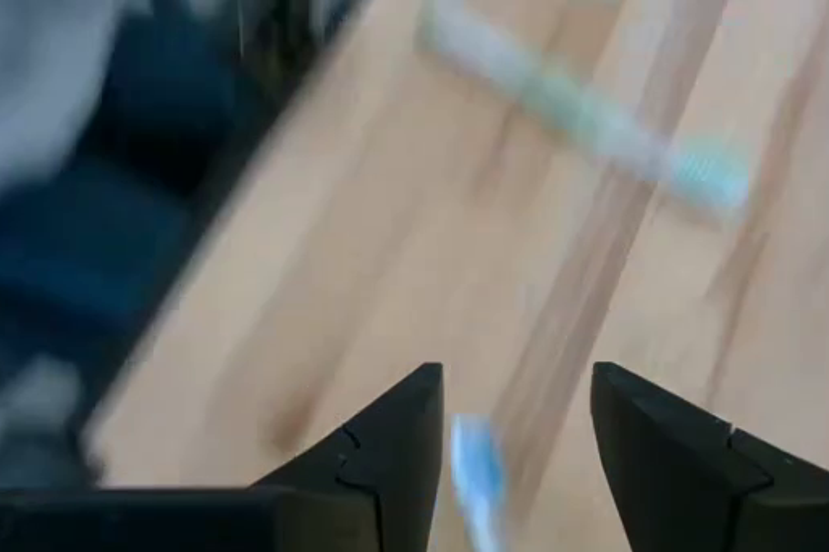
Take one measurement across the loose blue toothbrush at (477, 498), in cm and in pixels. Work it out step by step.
Physical size ≈ 1.8 cm
Edges: (456, 501), (504, 495)
Apparent size = √((504 − 456)² + (501 − 495)²) = 48 px
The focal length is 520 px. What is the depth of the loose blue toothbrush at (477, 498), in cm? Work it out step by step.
Distance from the camera = focal length × physical size ÷ apparent size = 520 × 1.8 ÷ 48 = 19.5 cm
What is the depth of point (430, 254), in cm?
23.2
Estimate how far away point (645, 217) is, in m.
0.222
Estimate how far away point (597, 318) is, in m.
0.210
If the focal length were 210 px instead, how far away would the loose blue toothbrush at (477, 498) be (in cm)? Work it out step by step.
Distance from the camera = focal length × physical size ÷ apparent size = 210 × 1.8 ÷ 48 = 7.9 cm
